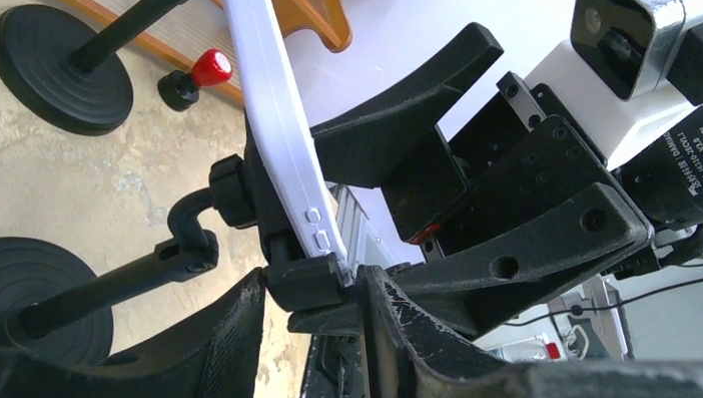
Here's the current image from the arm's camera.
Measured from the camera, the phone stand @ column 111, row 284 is 8.3 in away.
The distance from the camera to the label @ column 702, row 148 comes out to 7.5 in.
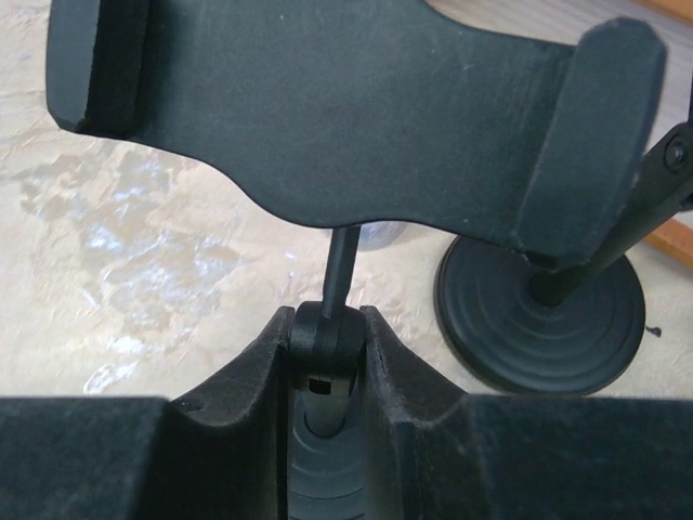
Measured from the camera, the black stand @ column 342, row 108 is 2.7 in away.
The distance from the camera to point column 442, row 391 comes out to 3.2 in.
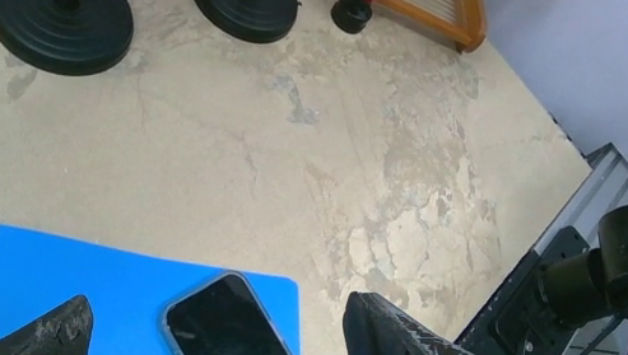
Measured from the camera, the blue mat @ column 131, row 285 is 14.1 in away.
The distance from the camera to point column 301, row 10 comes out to 23.3 in.
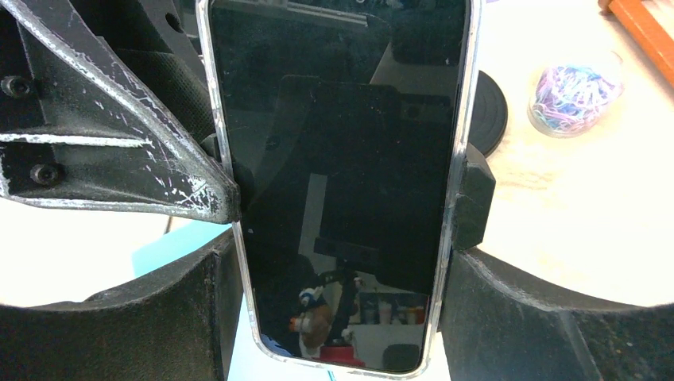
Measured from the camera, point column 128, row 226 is 15.6 in away.
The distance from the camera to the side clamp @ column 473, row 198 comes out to 4.2 in.
